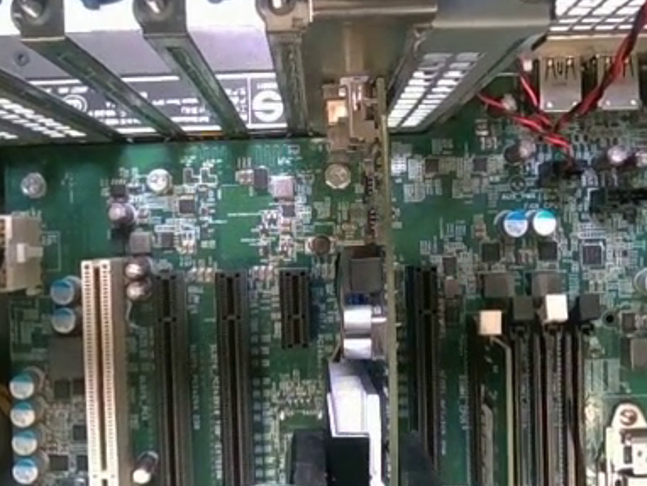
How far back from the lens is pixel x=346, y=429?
About 14.9 cm.
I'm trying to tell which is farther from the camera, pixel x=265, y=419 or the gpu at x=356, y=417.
Pixel x=265, y=419.
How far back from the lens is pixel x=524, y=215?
About 21.1 cm.
